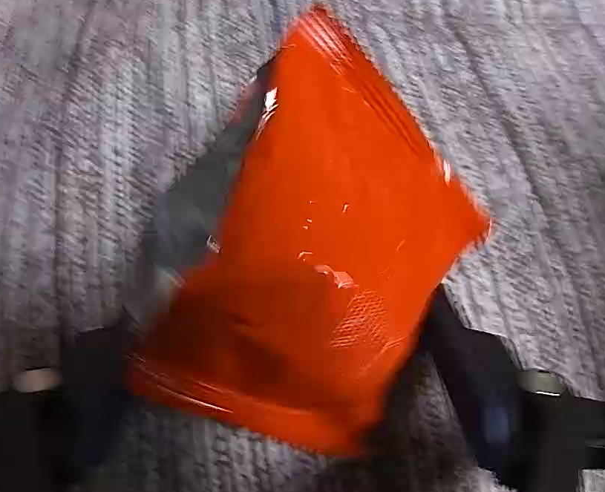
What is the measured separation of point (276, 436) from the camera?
3.71 inches

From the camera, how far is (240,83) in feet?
0.51

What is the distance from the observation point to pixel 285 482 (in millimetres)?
108

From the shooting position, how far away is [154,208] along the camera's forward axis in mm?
135

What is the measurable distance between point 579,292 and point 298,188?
0.352 feet

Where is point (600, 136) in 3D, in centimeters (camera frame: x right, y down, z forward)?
(12.5, -4.0, 15.6)

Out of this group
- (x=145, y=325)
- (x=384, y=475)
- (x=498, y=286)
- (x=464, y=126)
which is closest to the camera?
(x=145, y=325)

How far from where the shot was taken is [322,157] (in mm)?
88

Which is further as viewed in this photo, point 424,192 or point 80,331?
point 80,331

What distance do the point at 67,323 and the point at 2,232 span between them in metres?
0.04

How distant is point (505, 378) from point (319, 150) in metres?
0.06

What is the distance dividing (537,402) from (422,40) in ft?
0.49

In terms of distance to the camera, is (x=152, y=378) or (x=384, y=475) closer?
(x=152, y=378)

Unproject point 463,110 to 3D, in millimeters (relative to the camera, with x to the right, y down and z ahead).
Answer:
(60, -49, 156)

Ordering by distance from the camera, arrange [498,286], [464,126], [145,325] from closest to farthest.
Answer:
[145,325], [498,286], [464,126]

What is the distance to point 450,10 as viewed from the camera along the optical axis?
0.18m

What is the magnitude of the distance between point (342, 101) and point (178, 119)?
0.250ft

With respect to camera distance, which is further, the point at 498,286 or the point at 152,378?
the point at 498,286

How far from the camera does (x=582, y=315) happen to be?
129mm

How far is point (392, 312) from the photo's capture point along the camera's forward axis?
3.54 inches

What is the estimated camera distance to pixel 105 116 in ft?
0.48

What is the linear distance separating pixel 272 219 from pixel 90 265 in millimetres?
73

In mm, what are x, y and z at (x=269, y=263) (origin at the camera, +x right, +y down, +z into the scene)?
(-6, 3, 83)
